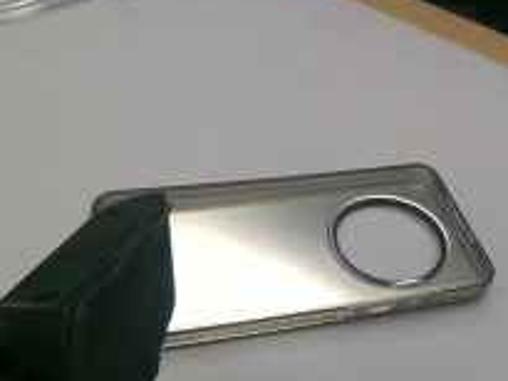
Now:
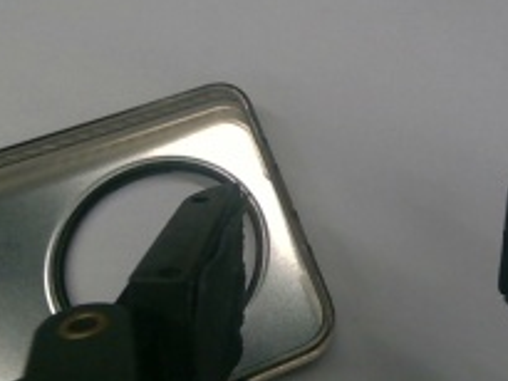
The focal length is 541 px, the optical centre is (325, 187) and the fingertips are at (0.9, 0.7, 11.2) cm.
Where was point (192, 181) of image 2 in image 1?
[401, 210]
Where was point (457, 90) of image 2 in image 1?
out of view
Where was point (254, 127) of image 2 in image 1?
[439, 188]
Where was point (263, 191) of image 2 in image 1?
[442, 220]
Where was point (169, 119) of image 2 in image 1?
[389, 178]
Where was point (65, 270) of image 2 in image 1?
[337, 240]
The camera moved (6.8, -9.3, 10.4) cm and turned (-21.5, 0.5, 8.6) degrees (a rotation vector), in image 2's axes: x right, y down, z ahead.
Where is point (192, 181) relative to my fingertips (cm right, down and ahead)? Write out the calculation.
In image 1: (401, 210)
Lens distortion: small
Without the rotation = (401, 210) rotated by (21.5, -0.5, -8.6) degrees = (387, -11)
Parallax in x = 387 - 192 = 195 px
Pixels from centre = 387 - 325 = 62 px
Depth = (focal length * move right - pixels from centre * move ahead) / parallax = (541 * 6.8 - 62 * 10.4) / 195 = (3678.8 - 644.8) / 195 = 3034 / 195 = 15.6 cm
Right of the camera = (x - centre x) * depth / focal length = (192 - 325) * 15.6 / 541 = -3.8 cm
Down from the camera = (y - centre y) * depth / focal length = (181 - 187) * 15.6 / 541 = -0.2 cm
Offset = (right, down, depth) - fingertips = (-3.8, -0.2, 15.6) - (0.9, 0.7, 11.2) = (-4.7, -0.9, 4.4) cm
If I closed now, would that point be between the fingertips? no
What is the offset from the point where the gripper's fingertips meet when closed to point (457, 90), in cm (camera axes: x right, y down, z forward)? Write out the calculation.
In image 1: out of view, so can't triangulate
Depth ~ 17.1 cm
Right of the camera = (x - centre x) * depth / focal length = (457 - 325) * 17.1 / 541 = 4.2 cm
Down from the camera = (y - centre y) * depth / focal length = (90 - 187) * 17.1 / 541 = -3.1 cm
Offset = (right, down, depth) - fingertips = (4.2, -3.1, 17.1) - (0.9, 0.7, 11.2) = (3.3, -3.8, 5.9) cm
If I closed now, would that point be between the fingertips? no
